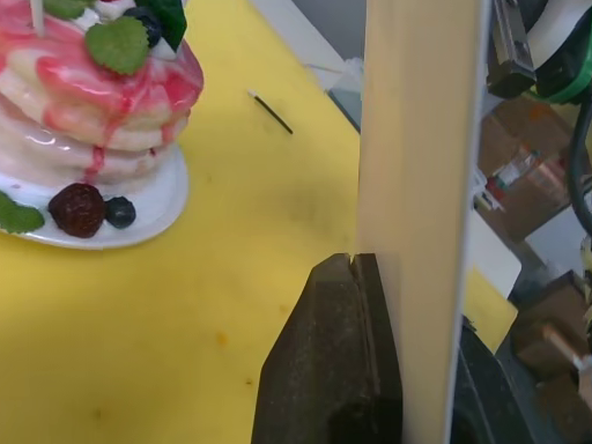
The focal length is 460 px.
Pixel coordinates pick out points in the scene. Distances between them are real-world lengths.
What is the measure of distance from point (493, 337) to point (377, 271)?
34.8 cm

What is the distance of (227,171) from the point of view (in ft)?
0.950

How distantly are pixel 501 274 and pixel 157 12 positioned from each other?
499 mm

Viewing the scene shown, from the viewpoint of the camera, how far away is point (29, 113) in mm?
163

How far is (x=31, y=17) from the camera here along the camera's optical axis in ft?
0.512

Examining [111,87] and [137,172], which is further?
[137,172]

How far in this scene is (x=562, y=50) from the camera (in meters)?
0.173

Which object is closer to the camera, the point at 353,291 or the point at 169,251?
the point at 353,291

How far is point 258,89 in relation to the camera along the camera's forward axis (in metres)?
0.395

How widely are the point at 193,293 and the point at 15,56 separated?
113 millimetres

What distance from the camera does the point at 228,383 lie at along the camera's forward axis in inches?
7.46

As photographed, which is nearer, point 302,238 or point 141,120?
point 141,120

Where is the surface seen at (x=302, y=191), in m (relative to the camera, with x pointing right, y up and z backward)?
(0.005, 0.022, -0.332)

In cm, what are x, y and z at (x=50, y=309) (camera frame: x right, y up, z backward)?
(-8.7, -3.1, -16.6)

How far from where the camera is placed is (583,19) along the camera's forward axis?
0.551 feet

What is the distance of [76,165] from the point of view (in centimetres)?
17.9

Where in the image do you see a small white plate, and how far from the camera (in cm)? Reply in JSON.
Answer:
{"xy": [153, 211], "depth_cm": 21.3}

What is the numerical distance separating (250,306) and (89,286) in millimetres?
75
